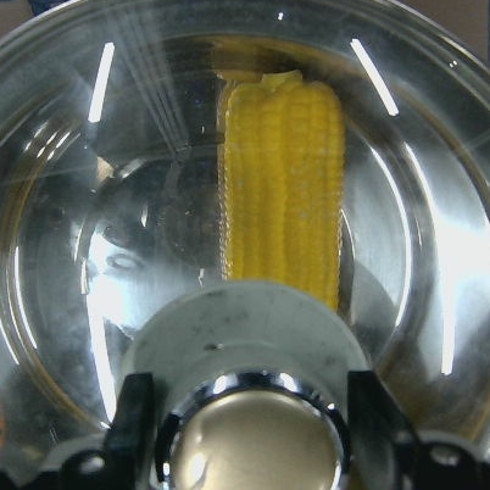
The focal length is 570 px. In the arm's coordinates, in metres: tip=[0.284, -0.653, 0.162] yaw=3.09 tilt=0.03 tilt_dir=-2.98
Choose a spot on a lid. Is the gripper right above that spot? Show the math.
Lid: at (49, 209)
Spot straight below the gripper: (249, 403)
Error right in the image ≈ -0.078 m
Error up in the image ≈ 0.047 m
Image right, in the arm's axes = (cos(yaw), sin(yaw)) = (cos(3.09), sin(3.09)) = (-0.999, 0.052)
Image up, in the arm's axes = (-sin(yaw), cos(yaw)) = (-0.052, -0.999)
Move = error right × image right + error up × image up = -0.078 × (-0.999, 0.052) + 0.047 × (-0.052, -0.999) = (0.075, -0.051) m
Goal = tip + move = (0.284, -0.653) + (0.075, -0.051) = (0.359, -0.704) m
Distance to move = √(0.075² + (-0.051)²) = 0.091 m
Lined up (within 0.02 m)? 0.091 ≥ 0.02, so no
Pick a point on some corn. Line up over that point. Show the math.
Corn: at (284, 127)
Spot straight below the gripper: (249, 403)
Error right in the image ≈ 0.019 m
Error up in the image ≈ 0.079 m
Image right, in the arm's axes = (cos(yaw), sin(yaw)) = (cos(3.09), sin(3.09)) = (-0.999, 0.052)
Image up, in the arm's axes = (-sin(yaw), cos(yaw)) = (-0.052, -0.999)
Move = error right × image right + error up × image up = 0.019 × (-0.999, 0.052) + 0.079 × (-0.052, -0.999) = (-0.023, -0.078) m
Goal = tip + move = (0.284, -0.653) + (-0.023, -0.078) = (0.261, -0.731) m
Distance to move = √((-0.023)² + (-0.078)²) = 0.081 m
Already lined up (within 0.02 m)? 0.081 ≥ 0.02, so no
